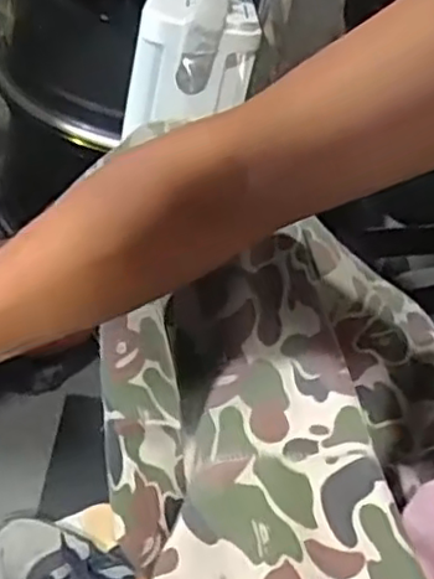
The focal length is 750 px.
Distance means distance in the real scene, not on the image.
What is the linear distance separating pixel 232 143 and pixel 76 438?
0.579 metres

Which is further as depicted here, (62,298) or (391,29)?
(62,298)

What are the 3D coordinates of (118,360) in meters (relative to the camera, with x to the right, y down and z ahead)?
(-0.073, 0.052, 0.550)

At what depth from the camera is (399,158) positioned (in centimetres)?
33.7

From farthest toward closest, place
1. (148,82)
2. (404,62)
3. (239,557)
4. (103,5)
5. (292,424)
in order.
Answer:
(103,5), (148,82), (292,424), (239,557), (404,62)

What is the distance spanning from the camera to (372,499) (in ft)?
1.253

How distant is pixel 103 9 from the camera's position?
848 mm

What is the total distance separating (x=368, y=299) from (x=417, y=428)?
9.0 centimetres

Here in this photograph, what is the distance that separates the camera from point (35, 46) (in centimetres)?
88.7

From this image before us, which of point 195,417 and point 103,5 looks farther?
point 103,5

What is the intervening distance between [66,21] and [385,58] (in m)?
0.644

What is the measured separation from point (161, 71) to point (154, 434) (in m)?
0.288

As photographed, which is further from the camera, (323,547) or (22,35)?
(22,35)

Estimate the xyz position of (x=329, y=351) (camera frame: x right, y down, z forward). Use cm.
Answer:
(6.4, 3.6, 44.7)

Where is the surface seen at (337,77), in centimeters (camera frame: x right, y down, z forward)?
(5.4, -9.6, 34.0)

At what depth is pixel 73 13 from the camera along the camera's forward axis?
0.860m

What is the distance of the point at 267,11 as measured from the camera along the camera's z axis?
2.169 feet

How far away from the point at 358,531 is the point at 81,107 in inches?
26.64

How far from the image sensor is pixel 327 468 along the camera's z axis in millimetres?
399

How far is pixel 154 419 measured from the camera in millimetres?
546

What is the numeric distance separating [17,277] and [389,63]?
21.1cm

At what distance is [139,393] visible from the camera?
548 millimetres

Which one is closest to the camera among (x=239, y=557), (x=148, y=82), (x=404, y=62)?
(x=404, y=62)
